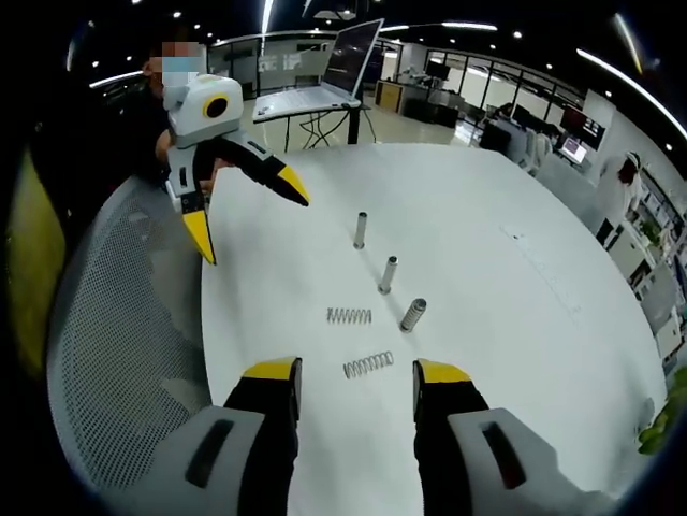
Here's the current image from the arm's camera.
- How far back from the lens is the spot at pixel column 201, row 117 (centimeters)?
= 14.4
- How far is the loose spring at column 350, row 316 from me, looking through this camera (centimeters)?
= 26.7
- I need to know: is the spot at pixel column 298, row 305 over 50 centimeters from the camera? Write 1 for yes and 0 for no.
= 0
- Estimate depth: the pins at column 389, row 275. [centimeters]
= 26.8
